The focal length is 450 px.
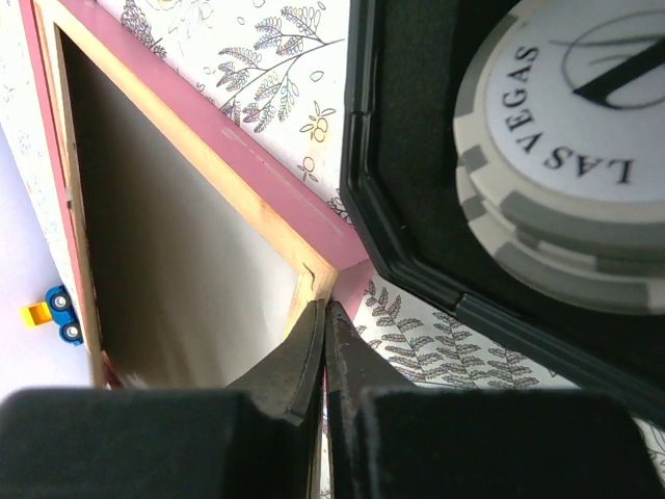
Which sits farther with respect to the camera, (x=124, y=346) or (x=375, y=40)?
(x=124, y=346)

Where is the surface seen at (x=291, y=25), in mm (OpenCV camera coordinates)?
(-13, -73, 147)

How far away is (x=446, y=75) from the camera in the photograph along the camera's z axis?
5.8 centimetres

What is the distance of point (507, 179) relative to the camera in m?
0.049

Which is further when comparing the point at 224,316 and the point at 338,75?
the point at 224,316

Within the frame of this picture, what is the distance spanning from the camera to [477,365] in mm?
133

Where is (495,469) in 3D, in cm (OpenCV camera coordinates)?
(1.1, 1.5, 3.0)

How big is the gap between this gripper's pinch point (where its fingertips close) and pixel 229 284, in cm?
8.2

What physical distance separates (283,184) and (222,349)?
0.133 meters

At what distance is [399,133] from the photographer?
0.217 feet

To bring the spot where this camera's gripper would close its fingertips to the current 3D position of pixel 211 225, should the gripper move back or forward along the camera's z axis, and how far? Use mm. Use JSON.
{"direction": "forward", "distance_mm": 54}

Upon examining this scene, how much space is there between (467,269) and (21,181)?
82.0cm

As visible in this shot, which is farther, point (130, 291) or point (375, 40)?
point (130, 291)

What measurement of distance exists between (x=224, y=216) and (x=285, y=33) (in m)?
0.077

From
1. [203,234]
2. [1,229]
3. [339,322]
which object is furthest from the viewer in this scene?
[1,229]

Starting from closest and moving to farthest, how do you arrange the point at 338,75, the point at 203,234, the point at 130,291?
the point at 338,75, the point at 203,234, the point at 130,291

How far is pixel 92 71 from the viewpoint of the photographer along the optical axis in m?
0.246

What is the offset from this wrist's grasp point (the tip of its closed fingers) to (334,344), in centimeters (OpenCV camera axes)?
(0.3, 0.1, -4.8)

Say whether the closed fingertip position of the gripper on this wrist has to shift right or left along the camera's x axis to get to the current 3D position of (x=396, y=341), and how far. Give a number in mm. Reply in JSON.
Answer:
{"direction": "right", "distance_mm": 24}

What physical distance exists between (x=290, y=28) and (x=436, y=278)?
0.114 metres

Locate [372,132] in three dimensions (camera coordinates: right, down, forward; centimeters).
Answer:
(0.6, -1.8, 6.9)

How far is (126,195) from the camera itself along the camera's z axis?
269 mm

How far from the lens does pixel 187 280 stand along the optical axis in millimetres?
248

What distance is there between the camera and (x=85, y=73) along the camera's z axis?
0.253 m

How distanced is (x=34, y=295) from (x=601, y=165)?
32.46 inches

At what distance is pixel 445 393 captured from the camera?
3.3cm

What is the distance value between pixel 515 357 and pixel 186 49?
0.183 metres
